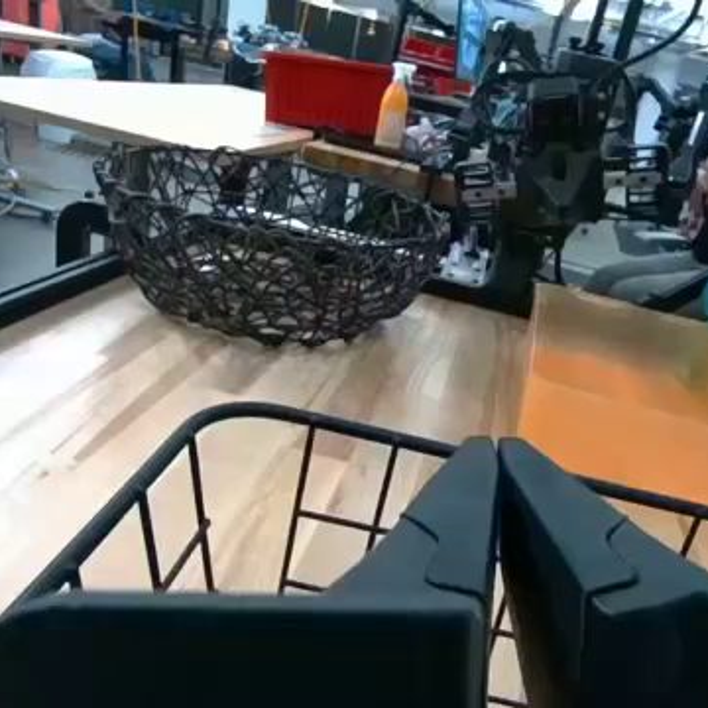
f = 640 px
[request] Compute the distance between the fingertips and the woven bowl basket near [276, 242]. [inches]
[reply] around 15.8 in
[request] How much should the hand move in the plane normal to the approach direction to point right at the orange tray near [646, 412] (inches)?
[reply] 4.8 in right; 4.7 in down
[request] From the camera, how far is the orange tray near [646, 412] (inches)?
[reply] around 16.5 in
